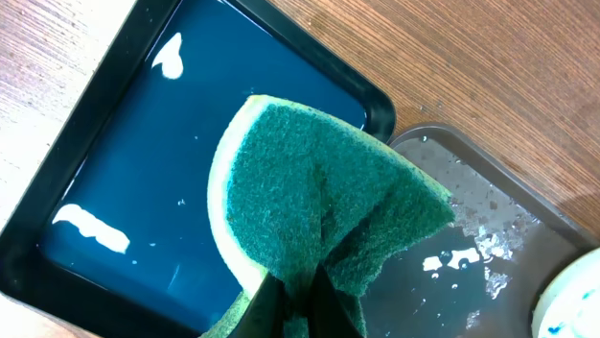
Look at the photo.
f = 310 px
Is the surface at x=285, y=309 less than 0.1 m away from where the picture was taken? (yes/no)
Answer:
Yes
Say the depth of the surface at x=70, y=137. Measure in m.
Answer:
~0.210 m
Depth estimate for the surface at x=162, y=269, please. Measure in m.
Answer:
~0.265 m
